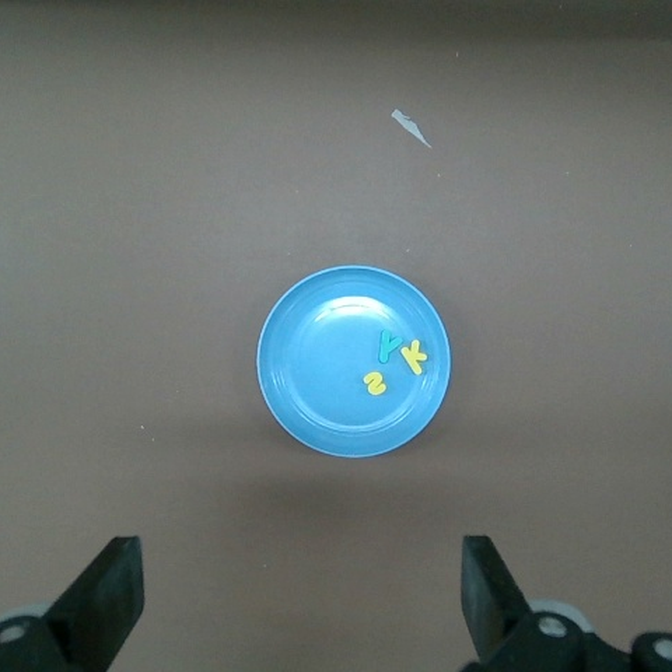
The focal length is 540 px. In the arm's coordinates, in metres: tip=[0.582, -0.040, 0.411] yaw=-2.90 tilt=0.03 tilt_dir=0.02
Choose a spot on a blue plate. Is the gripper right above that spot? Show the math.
Blue plate: at (353, 363)
Spot straight below the gripper: (340, 369)
Gap right in the image ≈ 0.013 m
Gap up in the image ≈ 0.006 m
Image right, in the arm's axes = (cos(yaw), sin(yaw)) = (cos(-2.90), sin(-2.90)) = (-0.971, -0.239)
Image up, in the arm's axes = (-sin(yaw), cos(yaw)) = (0.239, -0.971)
Move = gap right × image right + gap up × image up = 0.013 × (-0.971, -0.239) + 0.006 × (0.239, -0.971) = (-0.011, -0.009) m
New position = tip + move = (0.582, -0.040) + (-0.011, -0.009) = (0.571, -0.049) m
Distance to move = √((-0.011)² + (-0.009)²) = 0.014 m
Lined up (within 0.02 m)? 0.014 < 0.02, so yes
